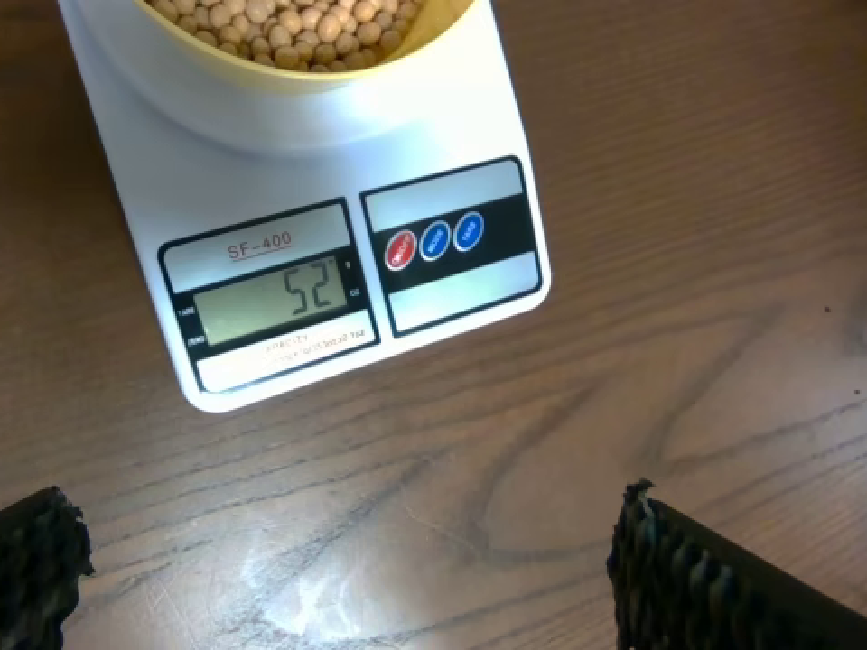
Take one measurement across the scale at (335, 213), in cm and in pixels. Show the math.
Real size ≈ 15.0 cm
Edge pixels: (125, 211), (512, 91)
Apparent size = √((512 - 125)² + (211 - 91)²) = 405 px
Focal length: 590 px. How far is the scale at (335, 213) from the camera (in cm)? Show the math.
Depth = focal length · real size / apparent size = 590 · 15.0 / 405 = 21.9 cm
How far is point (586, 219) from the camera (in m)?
0.26
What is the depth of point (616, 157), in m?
0.27
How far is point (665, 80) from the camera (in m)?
0.27
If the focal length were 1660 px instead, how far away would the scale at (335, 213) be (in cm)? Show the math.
Depth = focal length · real size / apparent size = 1660 · 15.0 / 405 = 61.5 cm
